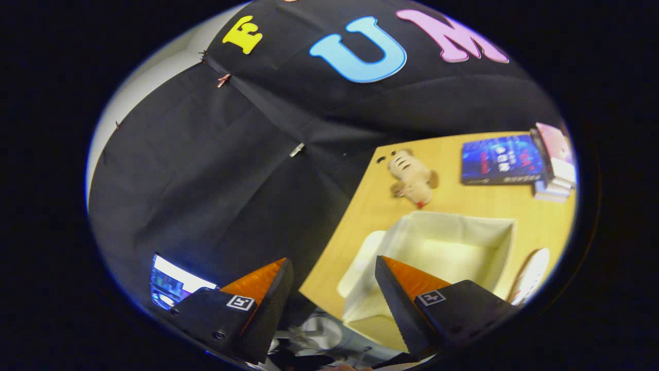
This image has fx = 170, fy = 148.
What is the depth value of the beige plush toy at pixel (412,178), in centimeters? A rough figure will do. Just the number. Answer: 47
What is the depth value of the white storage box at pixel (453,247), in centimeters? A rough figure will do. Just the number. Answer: 30
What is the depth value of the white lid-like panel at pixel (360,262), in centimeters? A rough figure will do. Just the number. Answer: 47
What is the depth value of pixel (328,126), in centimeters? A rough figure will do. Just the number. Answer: 88
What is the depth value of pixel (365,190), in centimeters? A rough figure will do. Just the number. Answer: 72
